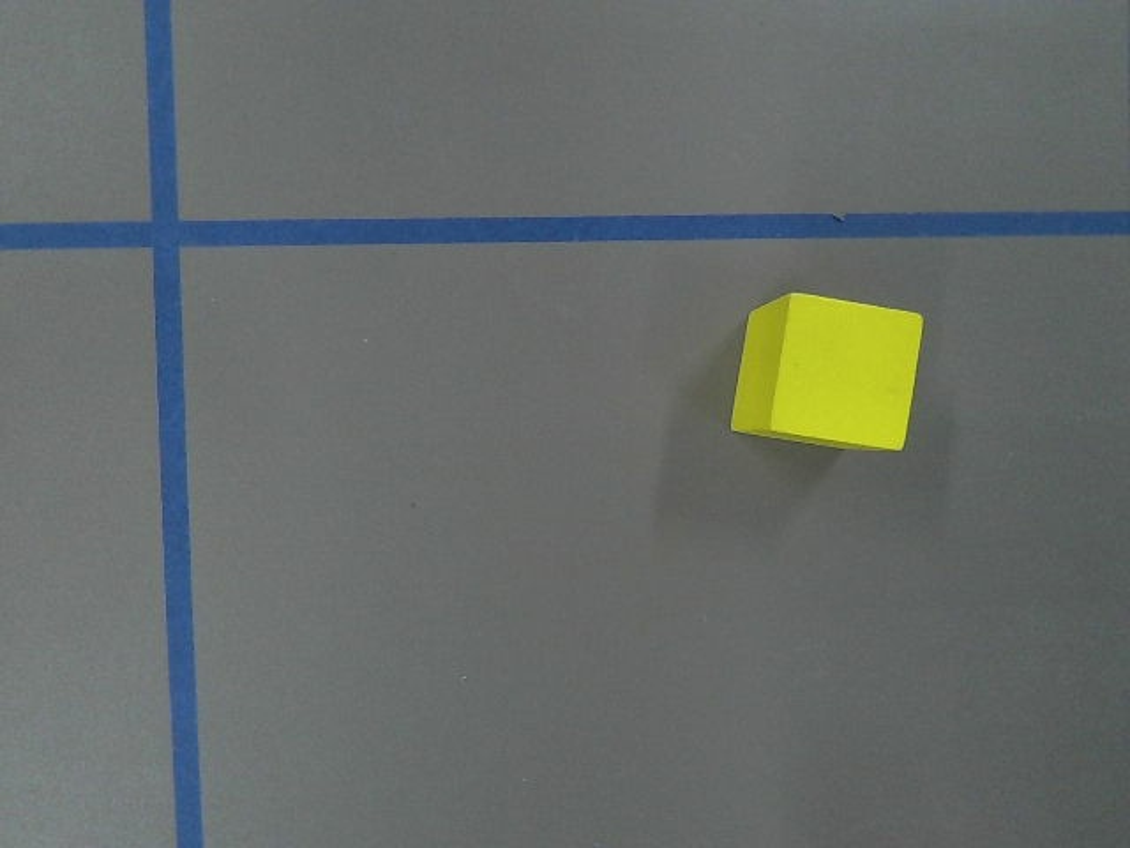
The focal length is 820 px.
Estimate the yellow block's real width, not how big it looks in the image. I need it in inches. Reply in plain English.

I'd estimate 2.6 inches.

